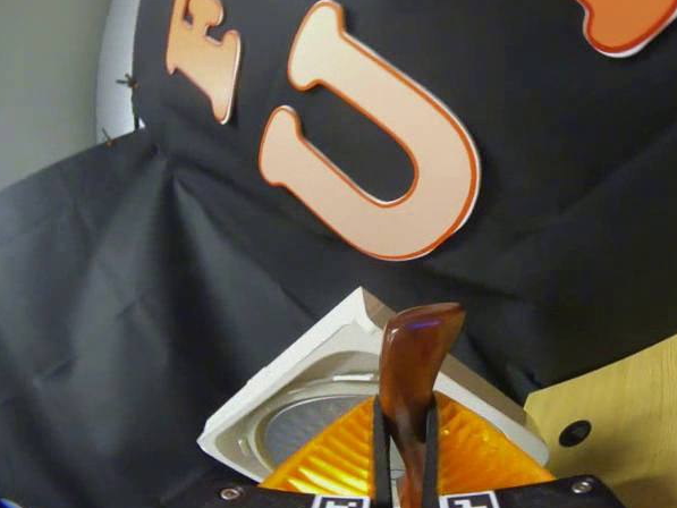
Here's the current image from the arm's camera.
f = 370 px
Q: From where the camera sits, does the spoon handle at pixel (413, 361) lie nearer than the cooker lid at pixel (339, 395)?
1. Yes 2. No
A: 1
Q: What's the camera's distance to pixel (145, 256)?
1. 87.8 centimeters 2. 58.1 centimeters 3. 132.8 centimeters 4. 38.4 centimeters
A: 1
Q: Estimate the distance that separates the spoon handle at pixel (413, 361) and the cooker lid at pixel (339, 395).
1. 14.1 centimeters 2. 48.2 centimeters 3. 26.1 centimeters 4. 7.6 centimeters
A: 1
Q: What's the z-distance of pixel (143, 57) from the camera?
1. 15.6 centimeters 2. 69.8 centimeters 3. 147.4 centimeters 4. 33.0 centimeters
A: 2
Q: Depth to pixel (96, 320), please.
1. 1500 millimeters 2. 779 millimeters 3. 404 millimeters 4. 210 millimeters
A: 2
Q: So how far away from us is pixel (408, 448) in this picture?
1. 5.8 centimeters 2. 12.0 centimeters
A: 2
